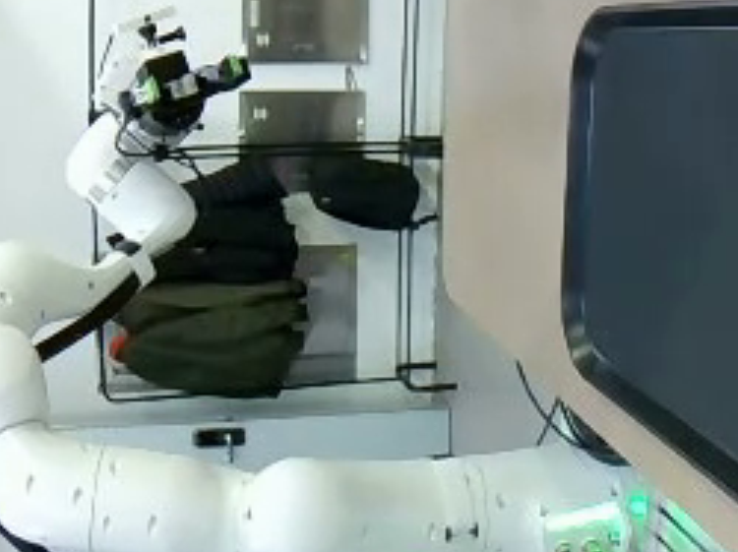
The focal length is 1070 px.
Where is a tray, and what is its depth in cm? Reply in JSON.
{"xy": [709, 225], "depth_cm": 60.3}
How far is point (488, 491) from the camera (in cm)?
104.9
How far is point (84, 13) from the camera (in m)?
3.891
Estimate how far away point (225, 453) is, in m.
4.262
